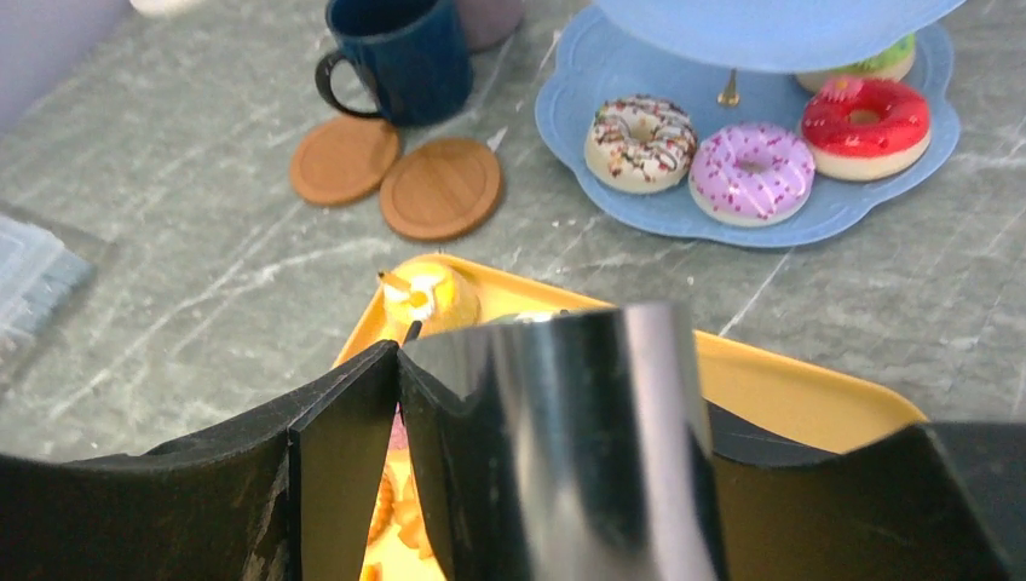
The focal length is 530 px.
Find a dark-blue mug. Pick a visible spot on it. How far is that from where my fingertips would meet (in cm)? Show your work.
Where the fingertips would meet: pixel (502, 354), depth: about 14.9 cm
Dark-blue mug: pixel (401, 41), depth: about 34.3 cm
Forward = object depth - fingertip depth = 34.3 - 14.9 = 19.4 cm
Right of the fingertips: about -7.4 cm
Down from the fingertips: about -18.0 cm
Total distance = sqrt(forward^2 + right^2 + down^2) = sqrt(19.4^2 + (-7.4)^2 + (-18.0)^2) = 27.5 cm
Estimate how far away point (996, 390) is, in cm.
25.4
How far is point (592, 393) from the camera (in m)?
0.073
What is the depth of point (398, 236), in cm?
36.6
